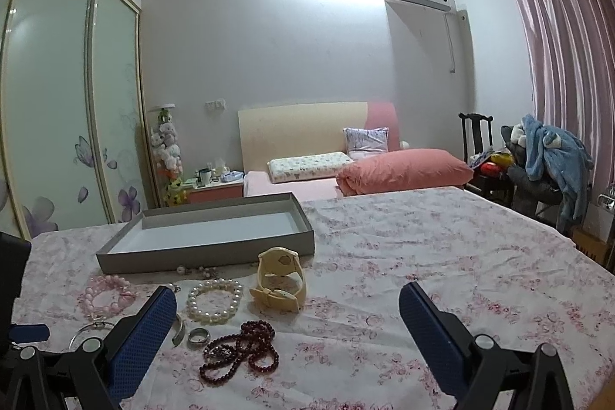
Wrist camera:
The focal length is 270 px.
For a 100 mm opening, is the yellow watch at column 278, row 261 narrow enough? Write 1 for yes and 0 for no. 1
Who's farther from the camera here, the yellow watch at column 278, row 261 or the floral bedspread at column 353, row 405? The yellow watch.
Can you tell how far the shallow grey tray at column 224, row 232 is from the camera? Approx. 46.1 cm.
